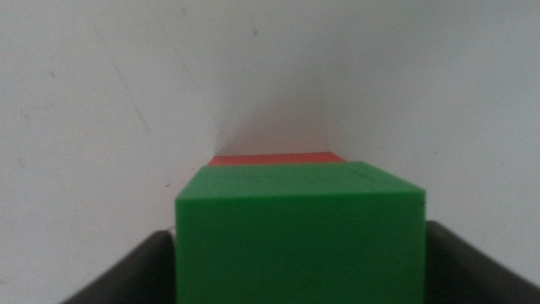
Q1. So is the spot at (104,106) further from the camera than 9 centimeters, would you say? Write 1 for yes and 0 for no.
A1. 1

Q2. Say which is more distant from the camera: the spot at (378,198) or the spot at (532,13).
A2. The spot at (532,13).

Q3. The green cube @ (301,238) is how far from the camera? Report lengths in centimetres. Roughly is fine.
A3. 9 centimeters.

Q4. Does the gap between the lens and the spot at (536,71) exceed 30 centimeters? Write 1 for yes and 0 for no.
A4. 0

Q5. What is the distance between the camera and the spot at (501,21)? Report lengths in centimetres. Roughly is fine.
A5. 18 centimeters.

